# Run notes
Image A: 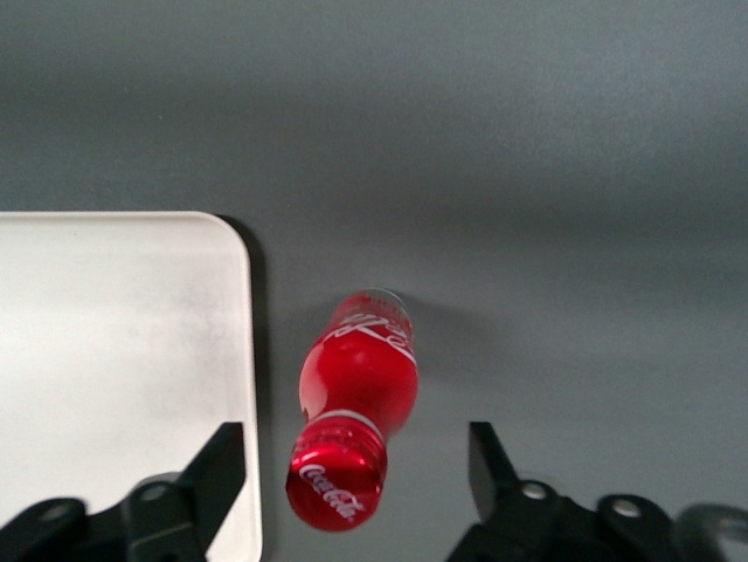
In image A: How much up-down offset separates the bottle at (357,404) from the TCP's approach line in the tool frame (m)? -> I'd say 0.018 meters up.
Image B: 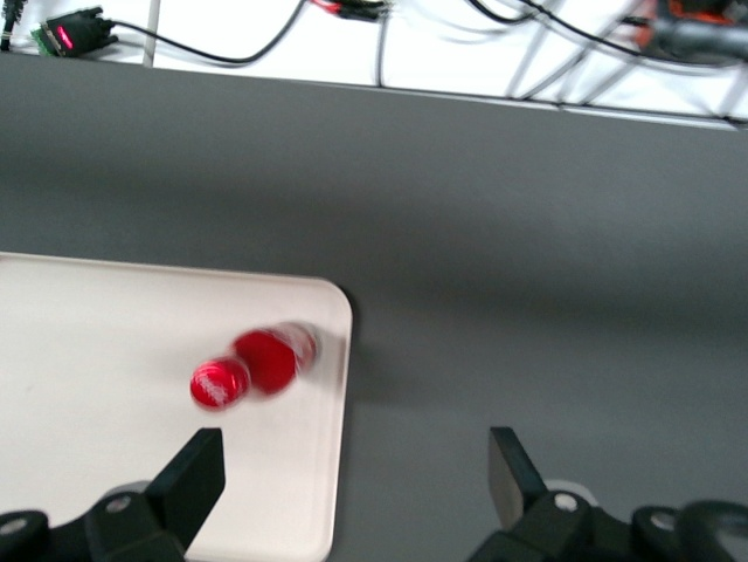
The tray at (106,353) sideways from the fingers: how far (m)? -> 0.259 meters to the left, roughly.
